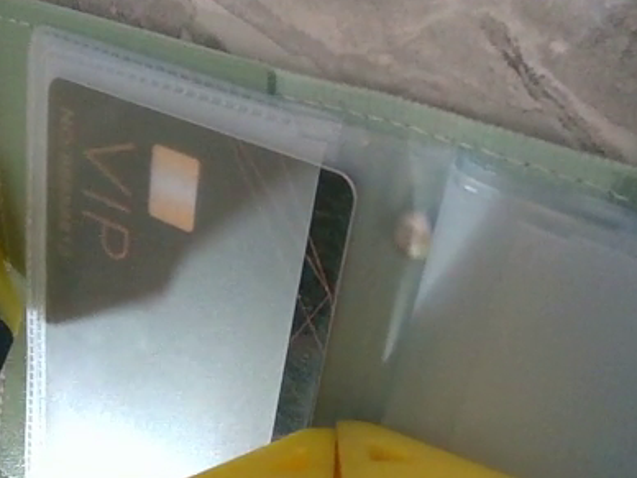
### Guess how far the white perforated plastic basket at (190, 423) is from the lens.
no white perforated plastic basket in this image

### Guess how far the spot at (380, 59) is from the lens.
81 mm

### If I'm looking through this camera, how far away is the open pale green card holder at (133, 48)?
99 mm

